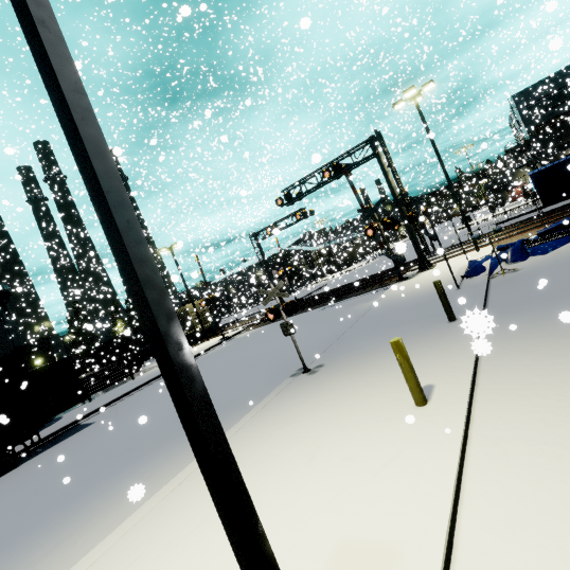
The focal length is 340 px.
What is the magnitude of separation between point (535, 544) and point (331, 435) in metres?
3.27

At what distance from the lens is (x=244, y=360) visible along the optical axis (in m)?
17.5

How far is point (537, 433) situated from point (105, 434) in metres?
15.0

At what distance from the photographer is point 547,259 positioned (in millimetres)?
11941

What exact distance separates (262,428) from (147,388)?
1665 centimetres

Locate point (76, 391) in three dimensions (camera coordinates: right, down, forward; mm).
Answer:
(-10377, 5288, 17598)

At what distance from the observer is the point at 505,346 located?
6.74 m

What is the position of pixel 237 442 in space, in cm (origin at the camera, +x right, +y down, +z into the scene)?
(-97, 329, 733)

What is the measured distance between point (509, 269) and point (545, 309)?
211 inches

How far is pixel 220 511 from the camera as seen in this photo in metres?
2.44

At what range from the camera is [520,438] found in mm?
4224

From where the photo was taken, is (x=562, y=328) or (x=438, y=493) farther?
(x=562, y=328)

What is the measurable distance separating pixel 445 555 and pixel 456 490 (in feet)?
2.65

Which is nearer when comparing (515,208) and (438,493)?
(438,493)

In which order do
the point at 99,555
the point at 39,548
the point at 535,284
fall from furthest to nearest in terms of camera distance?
the point at 535,284
the point at 39,548
the point at 99,555

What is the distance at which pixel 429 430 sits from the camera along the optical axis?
4903 millimetres

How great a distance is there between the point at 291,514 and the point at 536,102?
206ft

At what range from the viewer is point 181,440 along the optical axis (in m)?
9.80

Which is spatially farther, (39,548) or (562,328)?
(39,548)

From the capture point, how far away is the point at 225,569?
13.3ft

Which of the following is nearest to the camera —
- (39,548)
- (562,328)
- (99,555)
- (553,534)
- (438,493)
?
(553,534)

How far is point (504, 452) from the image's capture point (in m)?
4.11

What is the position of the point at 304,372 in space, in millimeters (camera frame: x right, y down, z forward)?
(600, 2566, 10145)
